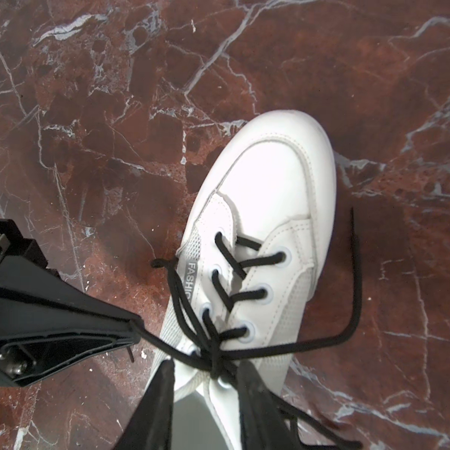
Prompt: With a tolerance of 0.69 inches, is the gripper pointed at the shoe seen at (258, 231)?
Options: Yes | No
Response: No

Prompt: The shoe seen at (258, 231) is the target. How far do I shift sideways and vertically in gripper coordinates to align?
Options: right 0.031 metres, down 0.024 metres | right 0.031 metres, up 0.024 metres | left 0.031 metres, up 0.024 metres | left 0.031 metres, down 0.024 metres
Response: right 0.031 metres, up 0.024 metres

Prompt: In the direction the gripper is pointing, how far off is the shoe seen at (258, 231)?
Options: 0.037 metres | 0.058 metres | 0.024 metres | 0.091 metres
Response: 0.058 metres

